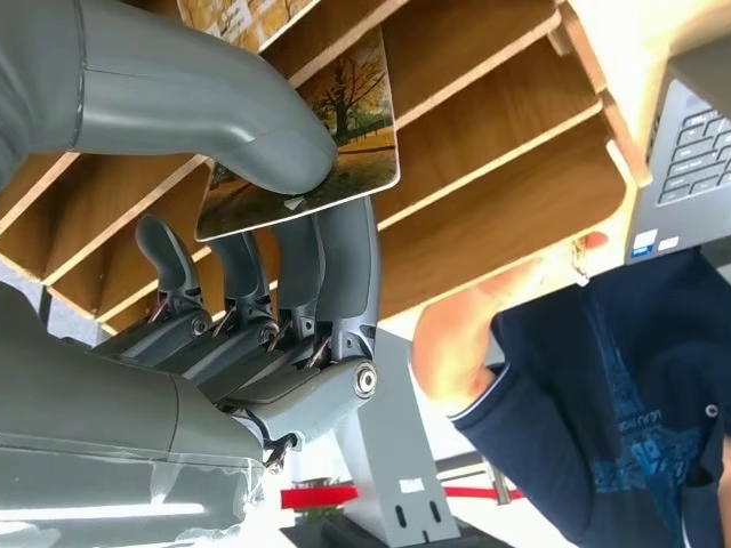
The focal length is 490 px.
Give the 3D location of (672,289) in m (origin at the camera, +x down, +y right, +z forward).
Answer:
(0.019, 0.374, 0.628)

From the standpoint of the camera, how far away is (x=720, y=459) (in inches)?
21.22

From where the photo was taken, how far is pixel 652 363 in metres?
0.586

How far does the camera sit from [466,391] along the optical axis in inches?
20.10

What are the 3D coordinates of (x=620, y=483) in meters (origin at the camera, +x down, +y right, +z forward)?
(0.220, 0.267, 0.530)

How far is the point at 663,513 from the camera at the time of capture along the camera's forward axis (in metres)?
0.526

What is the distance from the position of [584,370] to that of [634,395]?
0.185 ft

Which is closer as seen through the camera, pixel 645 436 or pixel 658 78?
pixel 658 78

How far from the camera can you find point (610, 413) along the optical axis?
0.562m

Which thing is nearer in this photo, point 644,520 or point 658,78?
point 658,78

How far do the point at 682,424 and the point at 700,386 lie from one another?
0.049 metres

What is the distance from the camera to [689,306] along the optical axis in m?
0.618

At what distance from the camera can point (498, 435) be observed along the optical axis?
0.531 meters

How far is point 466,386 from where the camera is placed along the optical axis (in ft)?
1.654

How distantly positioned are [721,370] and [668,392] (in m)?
0.065

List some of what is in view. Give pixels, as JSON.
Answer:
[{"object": "wooden rack", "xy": [487, 171]}, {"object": "card", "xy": [361, 153]}]

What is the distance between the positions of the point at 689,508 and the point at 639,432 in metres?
0.083

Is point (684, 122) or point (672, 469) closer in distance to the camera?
point (684, 122)
